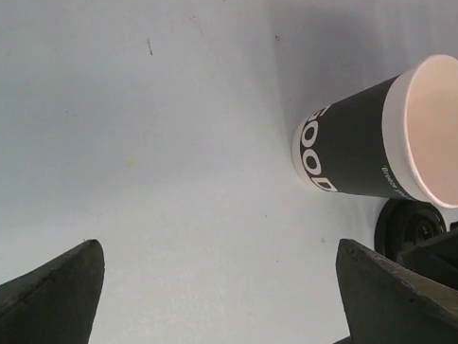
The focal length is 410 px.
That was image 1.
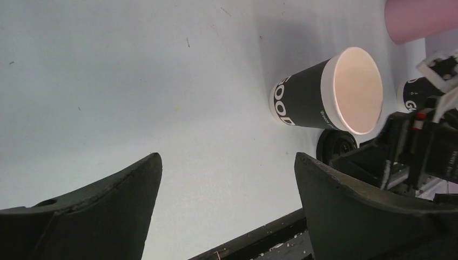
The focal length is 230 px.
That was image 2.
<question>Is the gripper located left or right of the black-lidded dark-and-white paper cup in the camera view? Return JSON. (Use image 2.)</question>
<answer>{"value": "left"}</answer>
